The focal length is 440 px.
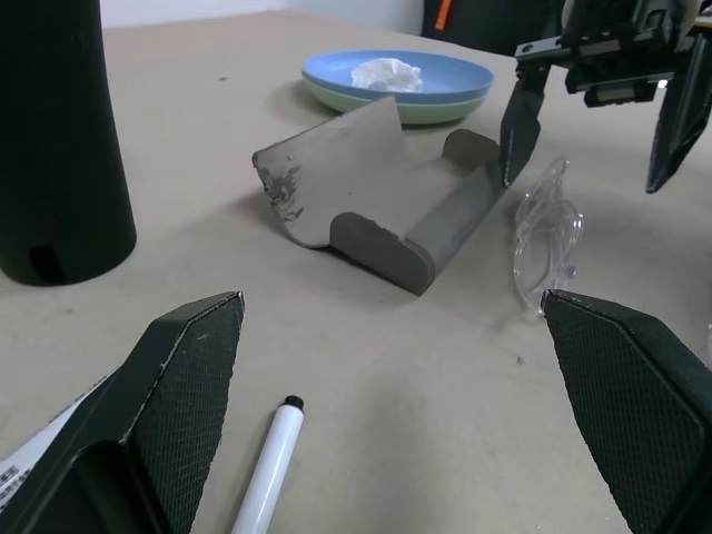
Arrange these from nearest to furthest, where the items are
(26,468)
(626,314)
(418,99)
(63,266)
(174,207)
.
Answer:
(626,314) → (26,468) → (63,266) → (174,207) → (418,99)

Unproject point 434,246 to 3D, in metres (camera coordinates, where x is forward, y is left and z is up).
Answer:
(0.199, -0.035, 0.010)

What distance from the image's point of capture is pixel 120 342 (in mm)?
172

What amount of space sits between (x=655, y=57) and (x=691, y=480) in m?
0.237

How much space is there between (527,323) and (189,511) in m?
0.167

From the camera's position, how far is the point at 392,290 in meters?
0.211

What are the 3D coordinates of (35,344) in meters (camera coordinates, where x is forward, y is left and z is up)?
(0.169, 0.126, -0.029)

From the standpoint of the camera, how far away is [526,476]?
141 millimetres

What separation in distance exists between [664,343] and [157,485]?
3.14 inches

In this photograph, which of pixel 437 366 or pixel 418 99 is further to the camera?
pixel 418 99

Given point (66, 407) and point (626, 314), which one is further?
point (66, 407)

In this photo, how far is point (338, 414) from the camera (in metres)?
0.155

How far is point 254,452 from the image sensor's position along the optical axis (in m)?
0.141

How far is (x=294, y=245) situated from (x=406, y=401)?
107 millimetres

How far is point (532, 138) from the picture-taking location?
255 millimetres

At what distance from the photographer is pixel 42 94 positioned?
0.152 metres

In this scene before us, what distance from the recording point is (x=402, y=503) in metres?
0.132
